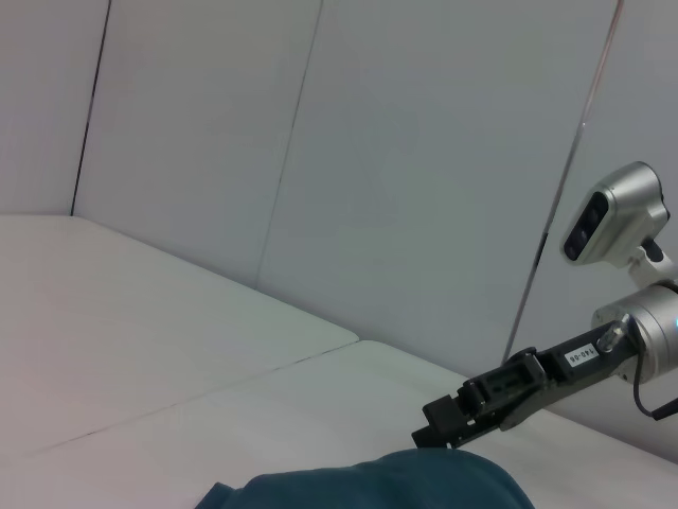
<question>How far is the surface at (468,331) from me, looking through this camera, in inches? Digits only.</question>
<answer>32.3</answer>
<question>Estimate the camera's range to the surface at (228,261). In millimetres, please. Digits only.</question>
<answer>994</answer>
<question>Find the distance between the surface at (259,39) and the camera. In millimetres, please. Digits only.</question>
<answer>946</answer>
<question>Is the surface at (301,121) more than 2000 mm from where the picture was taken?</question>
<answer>Nope.</answer>
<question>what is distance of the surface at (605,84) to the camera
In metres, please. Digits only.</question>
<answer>0.732</answer>
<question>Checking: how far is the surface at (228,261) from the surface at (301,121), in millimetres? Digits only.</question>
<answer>243</answer>
